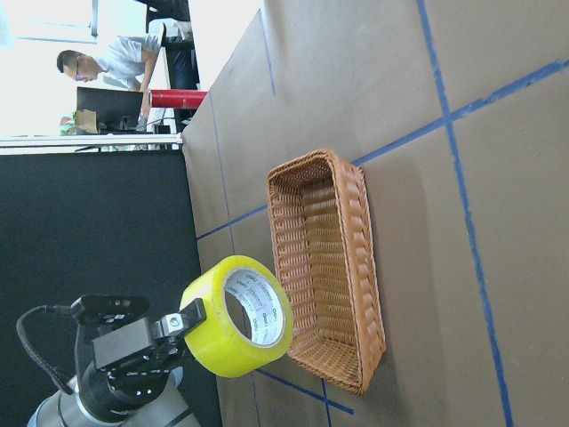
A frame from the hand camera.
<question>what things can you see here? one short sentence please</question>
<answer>there's a gripper, a roll of yellow tape, a woven basket, a beige table with blue lines, and a person in the background.</answer>
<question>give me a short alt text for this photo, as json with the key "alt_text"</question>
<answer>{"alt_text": "a robot gripper holding a roll of yellow tape near a woven basket on a beige table"}</answer>
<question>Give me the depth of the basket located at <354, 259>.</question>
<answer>0.558 m</answer>
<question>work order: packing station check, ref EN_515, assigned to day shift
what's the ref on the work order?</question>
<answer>EN_515</answer>
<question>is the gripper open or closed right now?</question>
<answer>closed on something</answer>
